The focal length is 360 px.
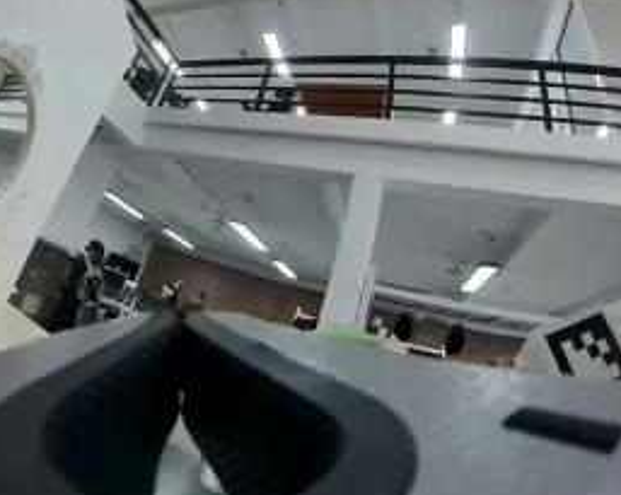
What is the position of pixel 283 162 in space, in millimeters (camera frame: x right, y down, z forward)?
(-207, -709, 3082)

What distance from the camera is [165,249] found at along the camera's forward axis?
642.8 cm

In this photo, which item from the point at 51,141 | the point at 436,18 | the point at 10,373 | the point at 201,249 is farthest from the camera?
the point at 201,249

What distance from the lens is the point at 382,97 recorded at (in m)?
3.35

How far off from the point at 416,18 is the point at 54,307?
6.41m

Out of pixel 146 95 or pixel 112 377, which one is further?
pixel 146 95

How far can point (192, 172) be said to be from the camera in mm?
4360

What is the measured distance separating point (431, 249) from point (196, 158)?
3.01m

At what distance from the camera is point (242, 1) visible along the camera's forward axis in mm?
4016

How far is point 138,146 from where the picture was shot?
11.480ft

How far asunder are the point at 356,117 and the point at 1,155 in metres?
2.96

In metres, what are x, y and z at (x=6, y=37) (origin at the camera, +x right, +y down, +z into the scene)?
(-0.922, -0.621, 0.721)

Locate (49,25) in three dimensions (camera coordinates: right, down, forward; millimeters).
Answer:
(-870, -745, 860)

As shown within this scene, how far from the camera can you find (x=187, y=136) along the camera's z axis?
3.38 metres

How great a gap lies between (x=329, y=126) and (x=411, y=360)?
10.085 feet

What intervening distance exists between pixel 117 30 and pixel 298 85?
97.57 inches

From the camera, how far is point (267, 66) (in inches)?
141.46

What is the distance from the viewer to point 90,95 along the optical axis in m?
1.16

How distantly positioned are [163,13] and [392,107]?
3582 millimetres

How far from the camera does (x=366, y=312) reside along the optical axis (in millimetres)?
2727

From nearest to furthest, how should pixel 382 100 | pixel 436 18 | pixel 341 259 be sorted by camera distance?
1. pixel 341 259
2. pixel 382 100
3. pixel 436 18

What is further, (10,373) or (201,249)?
(201,249)

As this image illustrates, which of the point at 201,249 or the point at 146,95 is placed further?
the point at 201,249
